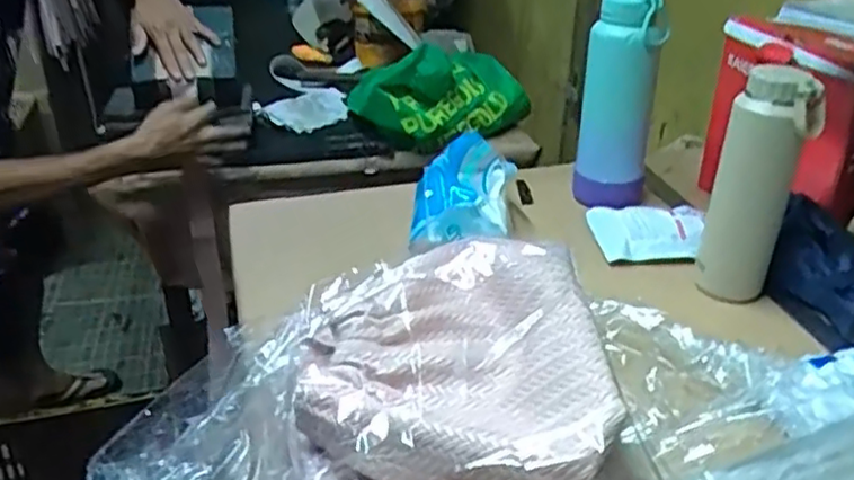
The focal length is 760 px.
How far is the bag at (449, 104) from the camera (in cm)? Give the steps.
Edge pixels: (346, 101), (530, 102)
Actual size ~ 33.5 cm
Size in pixels = sqrt((530 - 346)**2 + (102 - 101)**2) = 184 px
Distance from the camera = focal length * actual size / size in pixels = 760 * 33.5 / 184 = 138.4 cm
